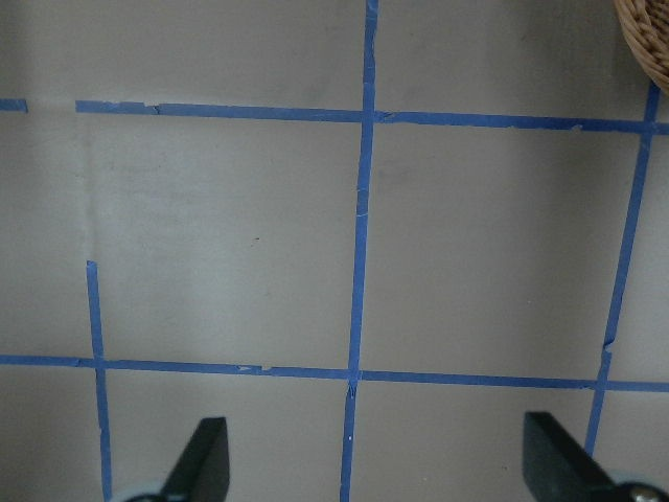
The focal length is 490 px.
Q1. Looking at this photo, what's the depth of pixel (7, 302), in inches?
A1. 18 inches

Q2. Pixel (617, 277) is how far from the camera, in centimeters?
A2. 44 centimeters

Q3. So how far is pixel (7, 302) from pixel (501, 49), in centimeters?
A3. 50 centimeters

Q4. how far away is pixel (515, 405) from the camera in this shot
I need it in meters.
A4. 0.47 meters

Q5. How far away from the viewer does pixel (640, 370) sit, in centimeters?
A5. 46 centimeters

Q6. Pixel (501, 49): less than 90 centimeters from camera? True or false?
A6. true

